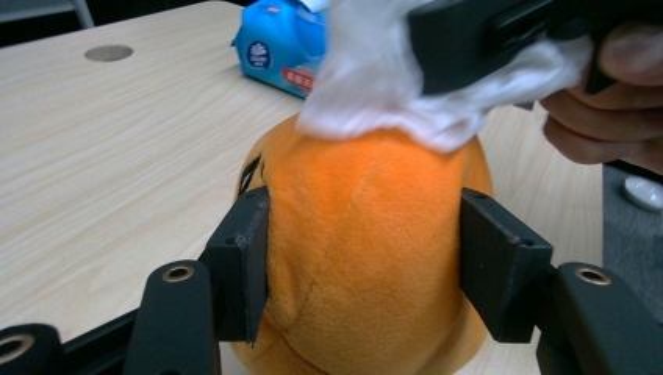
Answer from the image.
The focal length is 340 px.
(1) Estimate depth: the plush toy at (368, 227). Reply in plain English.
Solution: The plush toy at (368, 227) has a depth from the camera of 3.2 inches.
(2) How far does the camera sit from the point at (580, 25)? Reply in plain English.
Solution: Along the camera's viewing axis, the point at (580, 25) is 3.7 inches out.
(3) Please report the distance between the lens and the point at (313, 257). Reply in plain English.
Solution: Looking through the camera, the point at (313, 257) is about 3.2 inches away.
